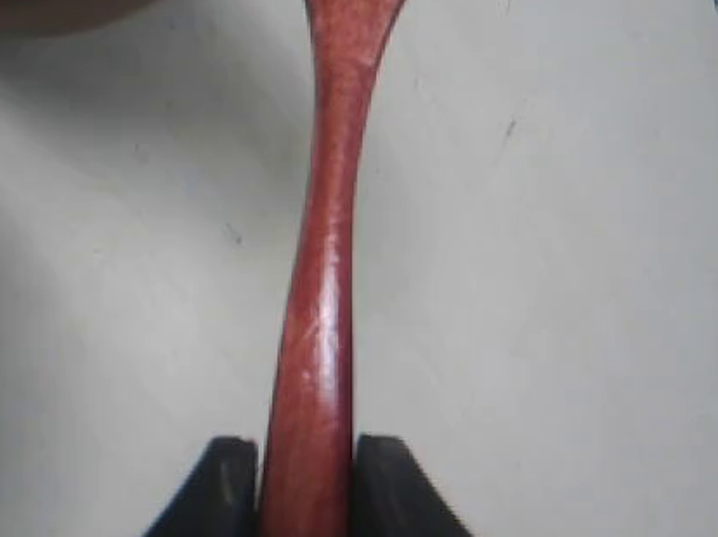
For the wooden spoon @ column 326, row 238 and point column 470, row 38, which is farther from the camera? Format: JSON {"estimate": "point column 470, row 38"}
What's the z-distance of point column 236, row 463 from the camera? (in centimeters) Format: JSON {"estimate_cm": 10.4}
Looking at this photo, would you say point column 361, row 2 is nearer to the camera than point column 42, row 484? Format: JSON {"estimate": true}
From the camera's point of view, which is nearer: point column 222, row 51 or point column 491, row 51? Format: JSON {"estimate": "point column 222, row 51"}
Roughly how far is point column 491, row 51 from the wooden spoon @ column 326, row 238 in the actual scene? (in centimeters) Format: JSON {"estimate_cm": 24.3}
